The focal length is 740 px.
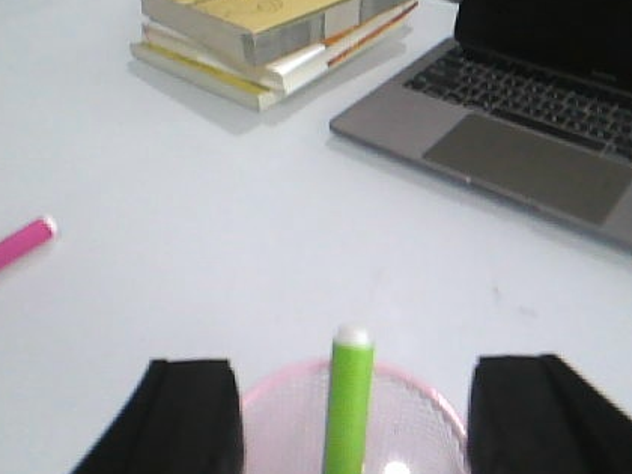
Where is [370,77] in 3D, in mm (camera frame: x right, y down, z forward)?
(49, -141, 649)

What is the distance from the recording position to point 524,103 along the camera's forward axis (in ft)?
1.968

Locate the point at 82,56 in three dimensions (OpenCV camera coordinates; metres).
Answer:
(-0.209, -0.161, 0.666)

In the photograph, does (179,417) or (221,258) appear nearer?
(179,417)

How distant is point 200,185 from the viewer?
1.715 feet

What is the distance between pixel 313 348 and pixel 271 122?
23.6 cm

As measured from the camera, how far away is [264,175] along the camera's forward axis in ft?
1.751

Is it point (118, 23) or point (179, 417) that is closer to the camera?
point (179, 417)

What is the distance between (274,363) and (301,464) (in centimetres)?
10.8

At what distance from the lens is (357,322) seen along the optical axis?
0.426m

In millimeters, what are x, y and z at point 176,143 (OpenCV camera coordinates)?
(-105, -71, 564)

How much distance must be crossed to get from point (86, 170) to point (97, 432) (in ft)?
0.736

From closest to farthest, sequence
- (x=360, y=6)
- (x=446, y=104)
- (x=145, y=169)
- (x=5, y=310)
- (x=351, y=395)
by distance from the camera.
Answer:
(x=351, y=395), (x=5, y=310), (x=145, y=169), (x=446, y=104), (x=360, y=6)

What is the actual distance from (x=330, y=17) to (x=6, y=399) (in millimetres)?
386

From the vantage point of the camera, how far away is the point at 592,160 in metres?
0.538

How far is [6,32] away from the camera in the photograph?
70.0 cm

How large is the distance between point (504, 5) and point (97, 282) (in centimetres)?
43.0

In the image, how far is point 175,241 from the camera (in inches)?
18.82

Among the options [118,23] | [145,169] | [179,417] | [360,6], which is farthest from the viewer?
[118,23]

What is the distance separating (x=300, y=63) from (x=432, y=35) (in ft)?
0.619

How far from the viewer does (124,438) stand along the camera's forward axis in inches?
3.75

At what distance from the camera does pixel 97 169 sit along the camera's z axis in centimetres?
53.6

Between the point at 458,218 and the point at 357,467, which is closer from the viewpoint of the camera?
the point at 357,467
